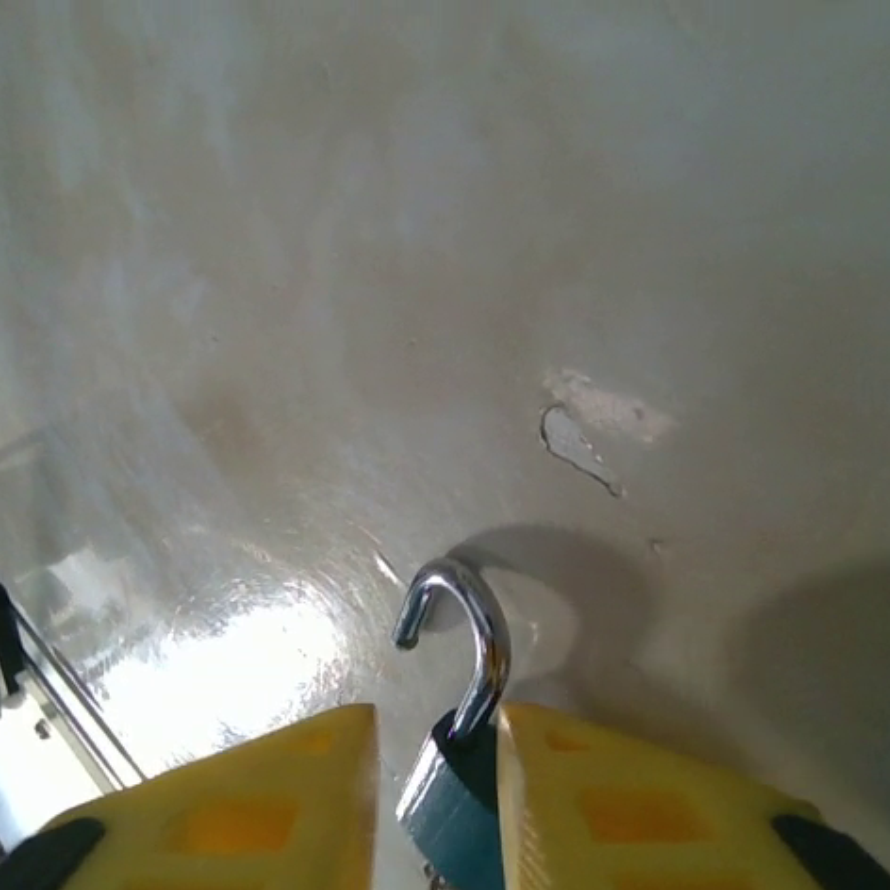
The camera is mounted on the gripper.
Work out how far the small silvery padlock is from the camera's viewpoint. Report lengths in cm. 10.2 cm
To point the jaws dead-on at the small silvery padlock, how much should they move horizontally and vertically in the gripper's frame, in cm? 0.1 cm right, 1.4 cm down
